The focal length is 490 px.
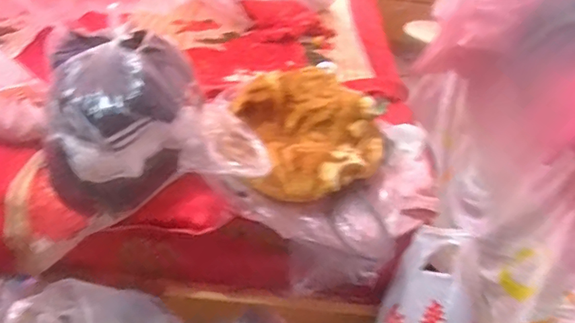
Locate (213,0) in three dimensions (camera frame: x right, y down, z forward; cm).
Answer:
(-21.0, -45.9, 138.5)

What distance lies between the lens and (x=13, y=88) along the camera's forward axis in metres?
0.833

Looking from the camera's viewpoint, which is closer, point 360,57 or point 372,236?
point 372,236

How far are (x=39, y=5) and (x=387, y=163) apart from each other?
1.053 meters

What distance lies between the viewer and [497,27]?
1249 mm

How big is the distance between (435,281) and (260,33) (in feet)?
2.579

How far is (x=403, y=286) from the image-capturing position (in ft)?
2.455

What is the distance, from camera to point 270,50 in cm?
121.7

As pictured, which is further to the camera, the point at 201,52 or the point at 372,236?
the point at 201,52

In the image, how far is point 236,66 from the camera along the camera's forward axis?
1.176 m

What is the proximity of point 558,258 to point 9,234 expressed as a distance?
0.994 metres

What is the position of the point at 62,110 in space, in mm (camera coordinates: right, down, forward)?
(-309, -70, 670)

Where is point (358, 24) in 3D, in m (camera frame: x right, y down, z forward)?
(0.216, -0.417, 1.481)

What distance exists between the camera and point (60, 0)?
1316 mm

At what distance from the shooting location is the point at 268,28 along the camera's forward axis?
125.2cm

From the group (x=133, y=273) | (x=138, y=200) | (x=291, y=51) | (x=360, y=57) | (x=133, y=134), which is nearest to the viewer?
(x=133, y=134)

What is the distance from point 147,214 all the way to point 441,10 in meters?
1.218

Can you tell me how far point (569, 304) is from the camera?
3.085 ft

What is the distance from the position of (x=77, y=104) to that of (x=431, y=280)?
1.864 feet

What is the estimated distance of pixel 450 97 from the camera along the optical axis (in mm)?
1343

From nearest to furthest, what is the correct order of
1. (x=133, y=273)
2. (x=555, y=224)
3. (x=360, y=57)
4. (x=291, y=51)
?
1. (x=133, y=273)
2. (x=555, y=224)
3. (x=360, y=57)
4. (x=291, y=51)

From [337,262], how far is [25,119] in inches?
22.06
